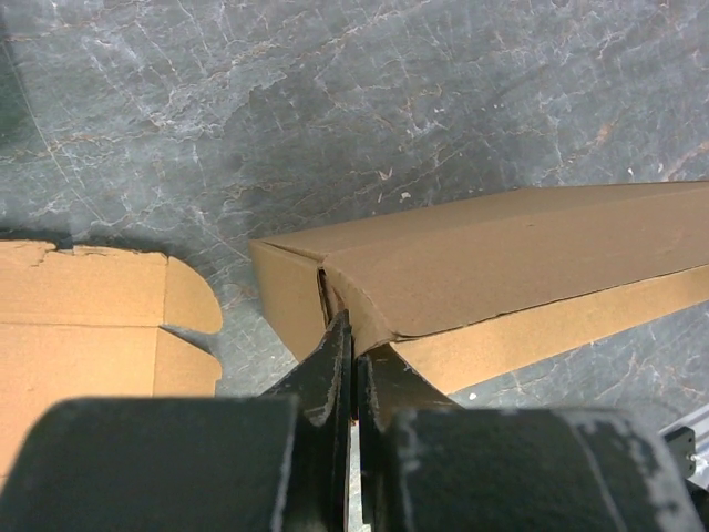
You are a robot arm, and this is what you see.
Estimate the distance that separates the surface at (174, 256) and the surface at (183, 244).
1.0 cm
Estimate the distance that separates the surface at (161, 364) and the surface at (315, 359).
24.3 cm
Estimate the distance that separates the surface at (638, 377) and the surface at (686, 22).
39.1 cm
